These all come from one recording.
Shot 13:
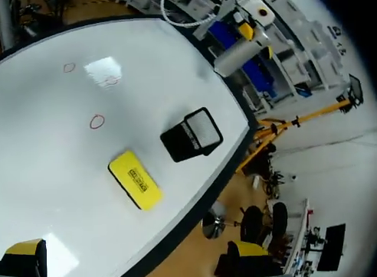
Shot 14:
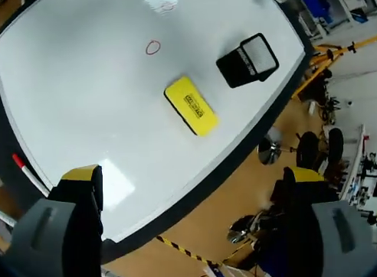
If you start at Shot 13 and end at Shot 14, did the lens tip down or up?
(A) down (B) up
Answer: A
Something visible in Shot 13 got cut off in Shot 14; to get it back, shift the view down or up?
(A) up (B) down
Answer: A
